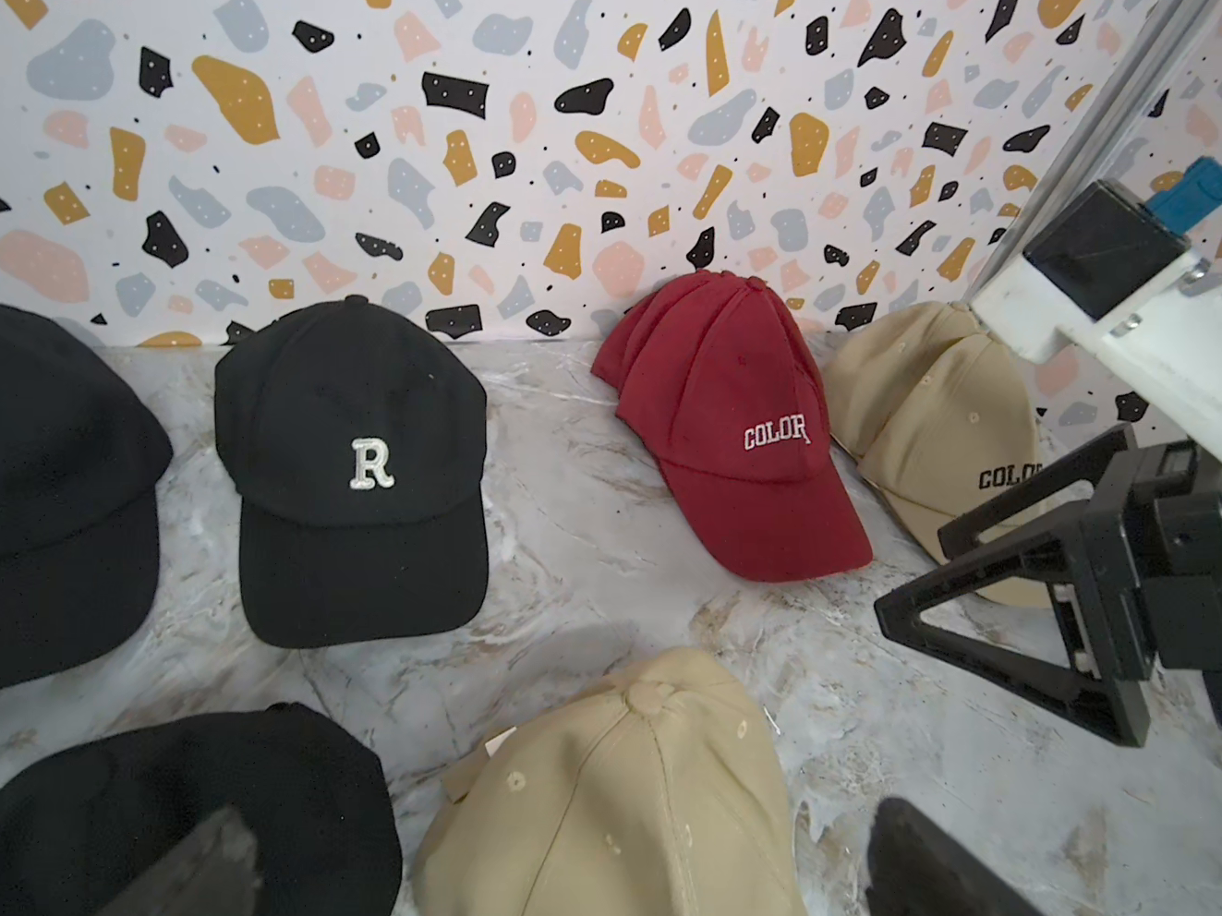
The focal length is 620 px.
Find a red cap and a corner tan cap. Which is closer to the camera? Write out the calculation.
Red cap: at (705, 356), depth ≈ 49.6 cm
Corner tan cap: at (606, 891), depth ≈ 25.8 cm
Compare the depths: 25.8 < 49.6
Closer to the camera: corner tan cap
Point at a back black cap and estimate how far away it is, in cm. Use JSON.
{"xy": [82, 822], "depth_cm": 21.8}
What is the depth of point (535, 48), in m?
0.474
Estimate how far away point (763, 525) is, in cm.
47.9
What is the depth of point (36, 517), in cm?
36.4
